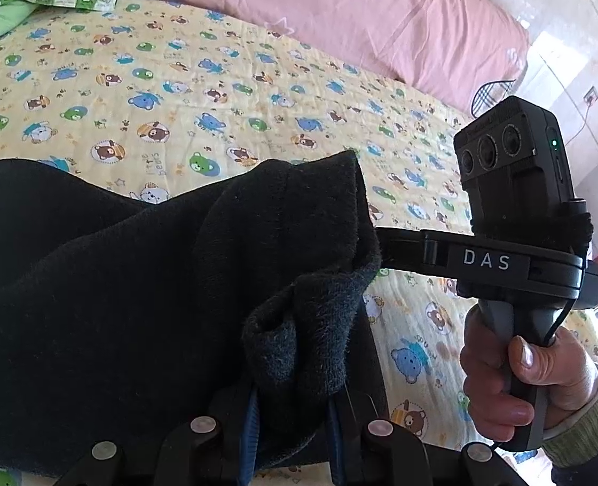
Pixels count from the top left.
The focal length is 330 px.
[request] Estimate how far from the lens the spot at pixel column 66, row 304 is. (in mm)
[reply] 96
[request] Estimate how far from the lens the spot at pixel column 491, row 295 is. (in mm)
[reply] 135
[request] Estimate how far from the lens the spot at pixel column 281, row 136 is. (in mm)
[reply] 354
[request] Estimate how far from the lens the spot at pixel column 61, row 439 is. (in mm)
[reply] 84
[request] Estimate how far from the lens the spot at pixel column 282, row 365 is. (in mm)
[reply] 84
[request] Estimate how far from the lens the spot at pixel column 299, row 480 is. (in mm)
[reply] 153
